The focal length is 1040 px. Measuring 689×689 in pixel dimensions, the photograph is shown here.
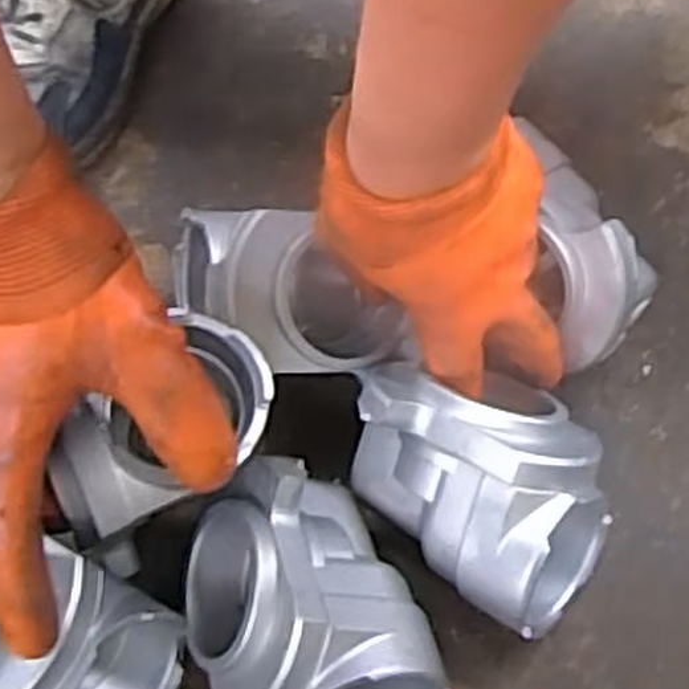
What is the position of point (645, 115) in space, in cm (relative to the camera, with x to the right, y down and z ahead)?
(18.3, -13.8, 62.5)

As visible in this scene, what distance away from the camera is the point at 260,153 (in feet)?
2.053

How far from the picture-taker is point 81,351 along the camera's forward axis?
36.1 centimetres

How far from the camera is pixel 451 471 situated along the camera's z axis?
0.453 meters

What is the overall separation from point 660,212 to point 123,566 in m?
0.350

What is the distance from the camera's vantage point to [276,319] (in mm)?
493

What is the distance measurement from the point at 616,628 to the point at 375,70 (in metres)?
0.288

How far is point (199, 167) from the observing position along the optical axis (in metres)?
0.620

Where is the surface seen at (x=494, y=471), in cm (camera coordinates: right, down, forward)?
(6.4, 5.4, 43.7)

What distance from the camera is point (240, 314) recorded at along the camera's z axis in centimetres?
48.9

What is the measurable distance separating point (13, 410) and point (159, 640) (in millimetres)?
167

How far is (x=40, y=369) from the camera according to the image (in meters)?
0.359

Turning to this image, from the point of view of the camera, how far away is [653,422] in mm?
526

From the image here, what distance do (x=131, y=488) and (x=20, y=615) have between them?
7.1 centimetres

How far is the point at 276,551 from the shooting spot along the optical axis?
432mm

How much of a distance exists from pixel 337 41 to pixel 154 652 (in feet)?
1.310

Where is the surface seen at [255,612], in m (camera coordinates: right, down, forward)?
(-0.036, 0.111, 0.429)
